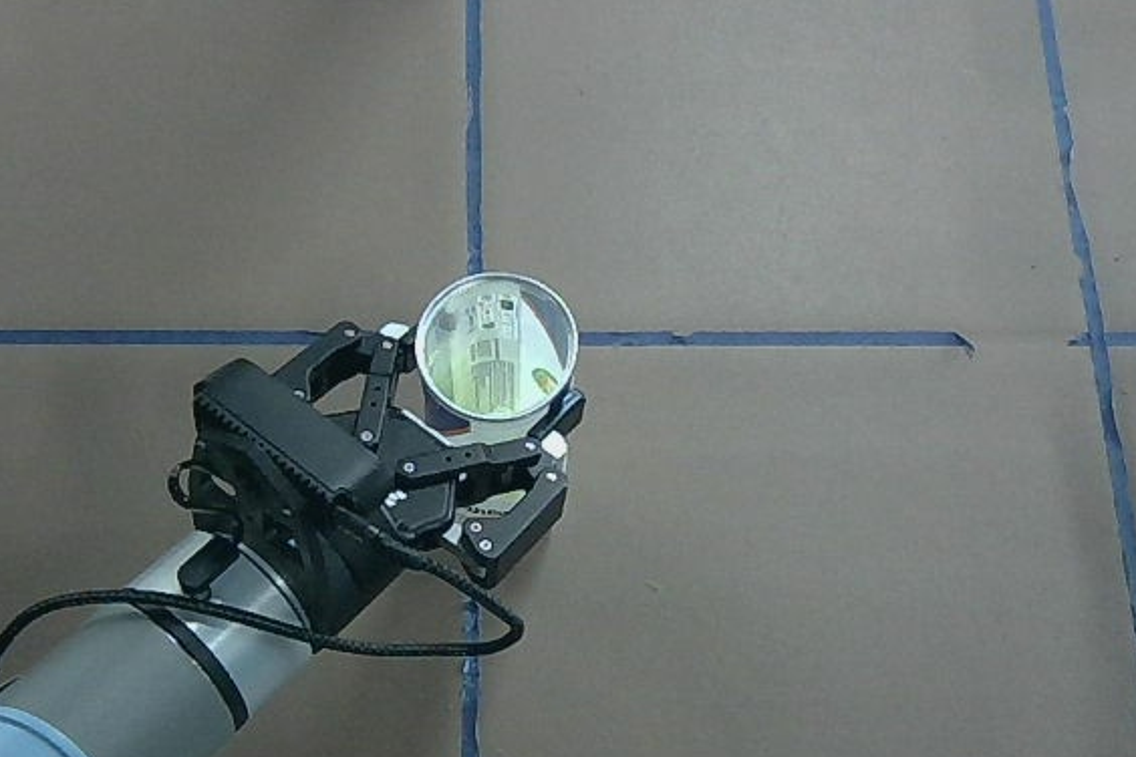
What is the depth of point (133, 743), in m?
0.535
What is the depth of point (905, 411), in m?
0.885
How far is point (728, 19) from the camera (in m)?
0.987
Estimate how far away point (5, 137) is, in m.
0.944
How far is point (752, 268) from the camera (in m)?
0.916
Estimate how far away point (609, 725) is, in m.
0.808
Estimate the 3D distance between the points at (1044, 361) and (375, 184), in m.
0.448
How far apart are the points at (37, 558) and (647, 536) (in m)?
0.368
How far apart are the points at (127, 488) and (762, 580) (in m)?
0.388
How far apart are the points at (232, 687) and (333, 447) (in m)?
0.107
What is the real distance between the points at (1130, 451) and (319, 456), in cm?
56.9
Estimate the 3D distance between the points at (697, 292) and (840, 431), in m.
0.128
